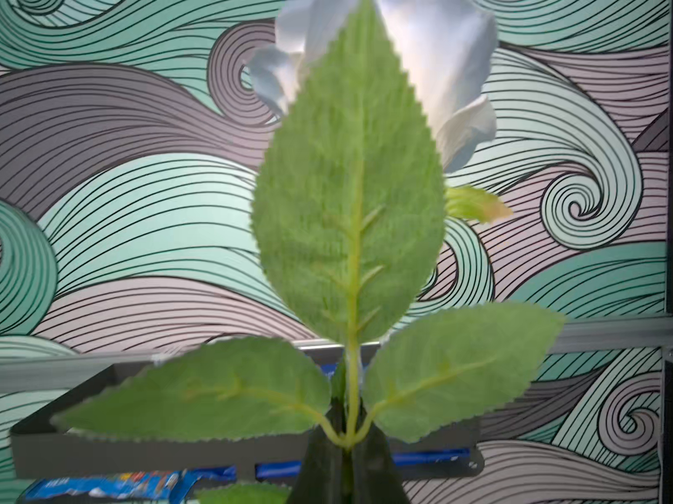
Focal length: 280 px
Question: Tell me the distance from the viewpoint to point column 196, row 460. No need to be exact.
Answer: 23 centimeters

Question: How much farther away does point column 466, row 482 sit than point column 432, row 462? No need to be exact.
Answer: 18 centimeters

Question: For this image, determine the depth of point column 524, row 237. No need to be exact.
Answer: 37 centimeters

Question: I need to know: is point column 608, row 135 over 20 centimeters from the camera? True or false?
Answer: true

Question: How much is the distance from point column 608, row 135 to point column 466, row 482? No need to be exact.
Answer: 49 centimeters

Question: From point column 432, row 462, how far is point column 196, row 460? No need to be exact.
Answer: 19 centimeters

